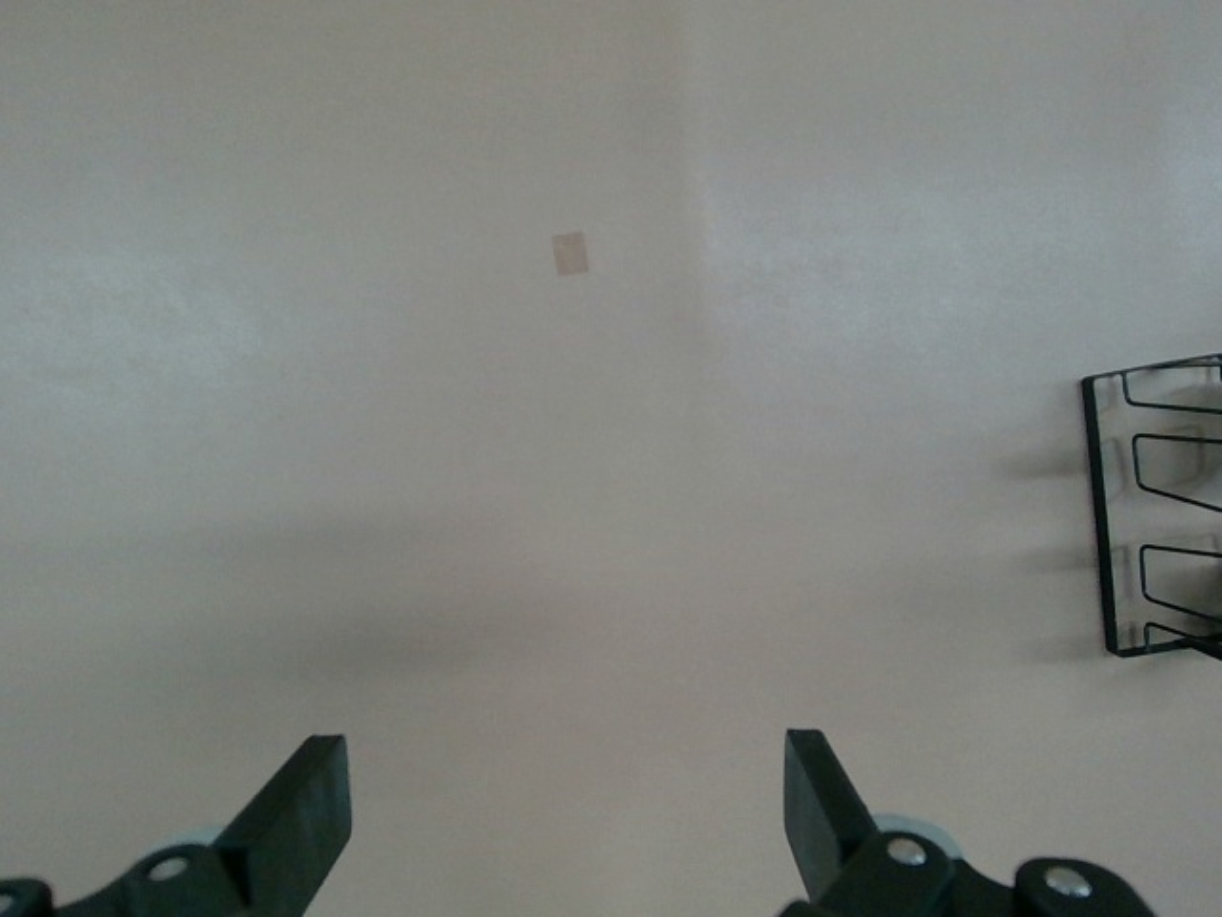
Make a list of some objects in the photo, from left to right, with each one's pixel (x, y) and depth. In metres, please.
1. beige square sticker: [569, 251], 0.550 m
2. black wire rack: [1154, 432], 0.572 m

